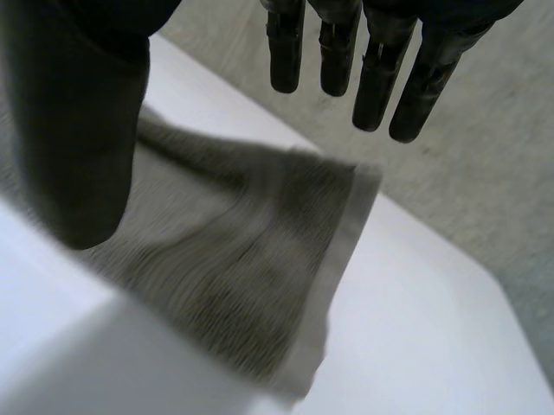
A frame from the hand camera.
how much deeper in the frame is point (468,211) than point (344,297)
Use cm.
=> about 29.0 centimeters
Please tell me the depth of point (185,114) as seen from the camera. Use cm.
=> about 45.1 centimeters
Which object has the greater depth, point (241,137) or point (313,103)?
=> point (313,103)
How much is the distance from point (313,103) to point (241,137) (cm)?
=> about 21.0 centimeters
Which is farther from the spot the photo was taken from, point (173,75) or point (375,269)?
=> point (173,75)
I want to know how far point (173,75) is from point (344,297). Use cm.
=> about 43.8 centimeters
